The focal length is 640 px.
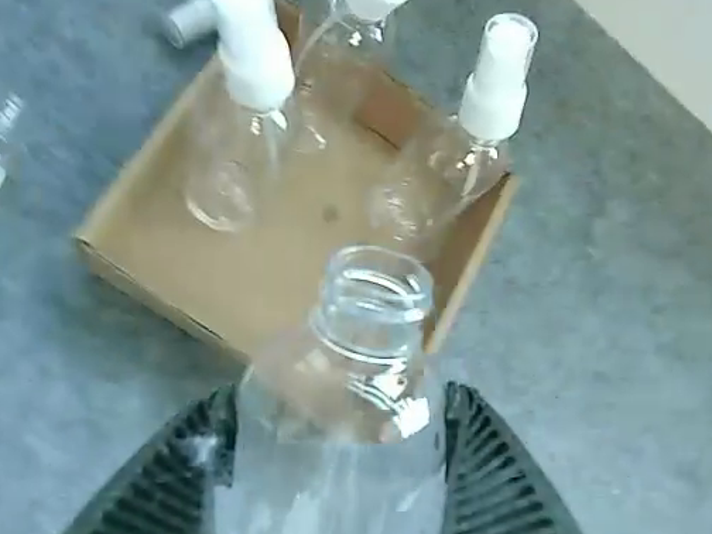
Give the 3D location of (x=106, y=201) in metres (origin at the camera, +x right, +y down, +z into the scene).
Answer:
(-0.100, -0.026, 0.257)

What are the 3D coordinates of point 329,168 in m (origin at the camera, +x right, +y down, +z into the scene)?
(-0.014, -0.052, 0.338)

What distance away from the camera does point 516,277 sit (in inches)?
14.09

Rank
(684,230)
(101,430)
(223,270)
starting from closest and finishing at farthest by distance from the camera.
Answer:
1. (101,430)
2. (223,270)
3. (684,230)

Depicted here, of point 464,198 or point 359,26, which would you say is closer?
point 359,26

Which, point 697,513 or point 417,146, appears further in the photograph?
point 697,513

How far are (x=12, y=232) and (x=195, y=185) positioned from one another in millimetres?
82

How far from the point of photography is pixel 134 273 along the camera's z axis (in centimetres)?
25.9

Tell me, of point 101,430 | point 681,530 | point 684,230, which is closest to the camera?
point 101,430

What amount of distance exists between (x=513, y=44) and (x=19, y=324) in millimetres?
227

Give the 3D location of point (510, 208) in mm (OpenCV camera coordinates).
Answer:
(90, -34, 369)

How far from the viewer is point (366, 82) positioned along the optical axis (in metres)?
0.302

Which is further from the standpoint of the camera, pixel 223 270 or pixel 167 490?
pixel 223 270

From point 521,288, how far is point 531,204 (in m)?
0.053

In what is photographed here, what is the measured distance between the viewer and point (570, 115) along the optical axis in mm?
402

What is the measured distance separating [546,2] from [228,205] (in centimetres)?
25.7

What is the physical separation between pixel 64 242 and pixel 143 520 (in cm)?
23.2

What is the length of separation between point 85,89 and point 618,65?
0.328 meters

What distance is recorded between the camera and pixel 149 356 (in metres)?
0.287

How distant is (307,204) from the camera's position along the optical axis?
0.329m

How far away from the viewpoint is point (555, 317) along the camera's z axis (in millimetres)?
359

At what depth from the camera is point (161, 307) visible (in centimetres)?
27.4

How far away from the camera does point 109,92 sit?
0.312 metres
